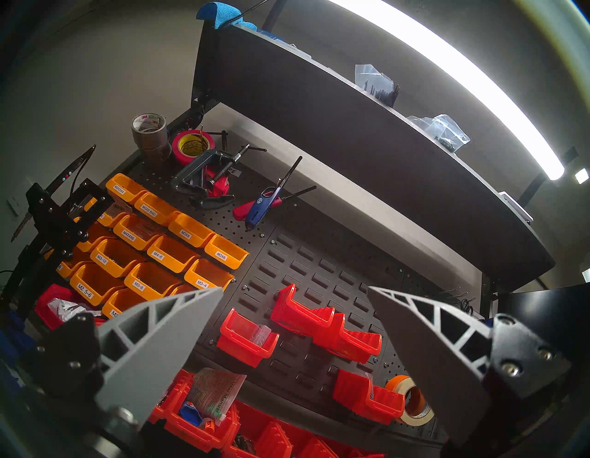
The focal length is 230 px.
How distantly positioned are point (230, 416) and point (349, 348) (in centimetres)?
25.9

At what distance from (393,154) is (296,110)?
1.096 feet

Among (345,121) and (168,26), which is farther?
(168,26)

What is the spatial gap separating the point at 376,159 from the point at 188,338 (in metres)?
0.740

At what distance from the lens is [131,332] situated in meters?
0.068

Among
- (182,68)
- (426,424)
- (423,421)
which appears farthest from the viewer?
(182,68)

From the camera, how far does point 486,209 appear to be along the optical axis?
2.079 ft

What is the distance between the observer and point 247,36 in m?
0.546

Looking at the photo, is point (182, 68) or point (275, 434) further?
point (182, 68)

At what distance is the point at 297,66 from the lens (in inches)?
22.45

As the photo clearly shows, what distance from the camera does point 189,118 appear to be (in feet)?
2.444

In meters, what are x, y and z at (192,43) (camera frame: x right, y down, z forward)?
(-0.592, -1.079, 1.106)

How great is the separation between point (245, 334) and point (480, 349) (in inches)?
21.39

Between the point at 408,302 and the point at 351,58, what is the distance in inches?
57.69

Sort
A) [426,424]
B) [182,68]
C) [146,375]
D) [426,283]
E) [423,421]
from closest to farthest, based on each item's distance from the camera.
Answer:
[146,375], [423,421], [426,424], [426,283], [182,68]

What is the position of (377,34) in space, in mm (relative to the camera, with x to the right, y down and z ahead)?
(432, -1009, 983)

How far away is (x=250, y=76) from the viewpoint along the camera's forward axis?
65.3 centimetres

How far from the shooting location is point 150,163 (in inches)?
23.31

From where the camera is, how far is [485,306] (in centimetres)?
82.8

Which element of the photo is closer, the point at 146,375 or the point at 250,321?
the point at 146,375

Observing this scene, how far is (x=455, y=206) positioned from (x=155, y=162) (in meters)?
0.937

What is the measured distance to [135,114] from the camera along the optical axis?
0.821 meters

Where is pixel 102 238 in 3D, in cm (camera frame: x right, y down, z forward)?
(-44.2, 2.0, 45.6)
